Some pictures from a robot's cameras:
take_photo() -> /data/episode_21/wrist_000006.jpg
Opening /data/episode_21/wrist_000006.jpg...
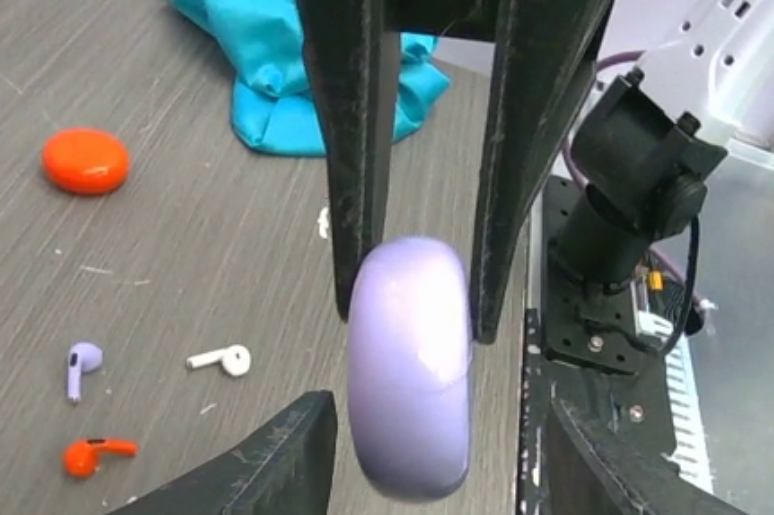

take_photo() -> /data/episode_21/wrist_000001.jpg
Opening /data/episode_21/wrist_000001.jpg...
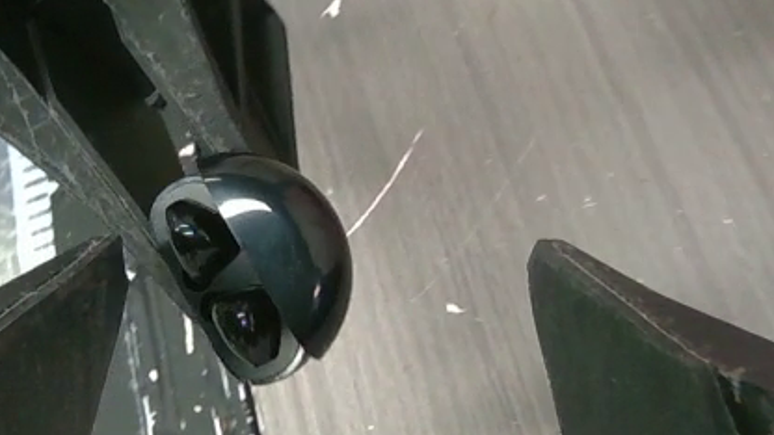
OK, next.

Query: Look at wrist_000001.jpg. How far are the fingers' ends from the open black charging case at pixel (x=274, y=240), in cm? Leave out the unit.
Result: 1.6
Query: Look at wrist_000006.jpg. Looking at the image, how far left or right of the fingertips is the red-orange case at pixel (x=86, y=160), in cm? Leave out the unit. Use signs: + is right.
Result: -22.2
